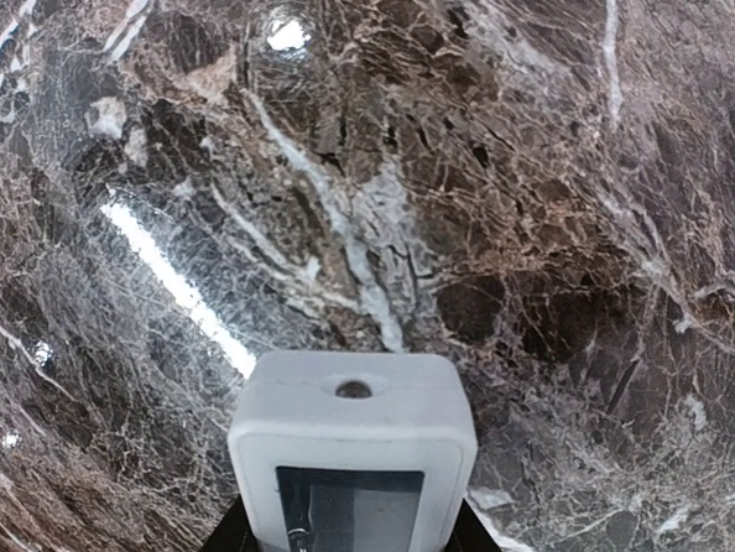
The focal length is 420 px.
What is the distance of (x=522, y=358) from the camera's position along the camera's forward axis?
100mm

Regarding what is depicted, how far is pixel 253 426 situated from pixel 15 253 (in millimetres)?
126

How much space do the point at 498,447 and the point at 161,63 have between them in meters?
0.138

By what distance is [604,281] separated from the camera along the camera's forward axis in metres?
0.093

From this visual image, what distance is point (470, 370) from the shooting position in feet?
0.334

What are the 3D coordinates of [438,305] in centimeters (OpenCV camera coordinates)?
(1.7, 0.7, 9.9)

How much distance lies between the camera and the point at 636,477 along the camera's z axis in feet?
0.338

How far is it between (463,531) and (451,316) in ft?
0.161

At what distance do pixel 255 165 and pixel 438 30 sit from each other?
0.054 m

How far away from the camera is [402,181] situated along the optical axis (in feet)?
0.309

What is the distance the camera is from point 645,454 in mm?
101

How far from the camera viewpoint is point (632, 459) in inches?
4.01

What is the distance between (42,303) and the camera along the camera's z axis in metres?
0.116

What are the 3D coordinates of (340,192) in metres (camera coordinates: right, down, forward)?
(-0.006, -0.019, 0.096)

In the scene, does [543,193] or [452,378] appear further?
[543,193]

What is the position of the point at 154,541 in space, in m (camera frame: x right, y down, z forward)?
(-0.087, 0.109, 0.135)

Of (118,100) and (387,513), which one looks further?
(118,100)

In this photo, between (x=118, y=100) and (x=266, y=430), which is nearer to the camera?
(x=266, y=430)

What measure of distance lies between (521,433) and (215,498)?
100 mm

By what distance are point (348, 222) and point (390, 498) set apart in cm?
6.1

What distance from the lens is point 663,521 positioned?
106mm
